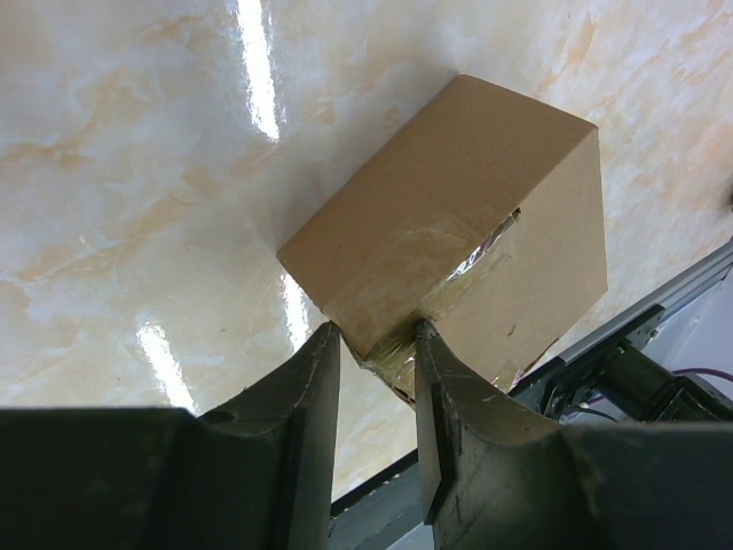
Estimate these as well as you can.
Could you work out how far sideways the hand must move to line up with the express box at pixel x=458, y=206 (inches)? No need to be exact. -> right by 1 inch
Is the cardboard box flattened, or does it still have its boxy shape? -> Still boxy, not flattened
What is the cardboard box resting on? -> The box is on a shiny, cream-coloured surface with a marbled pattern.
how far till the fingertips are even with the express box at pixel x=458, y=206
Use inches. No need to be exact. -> around 1 inch
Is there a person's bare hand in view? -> No, no bare hand can be seen.
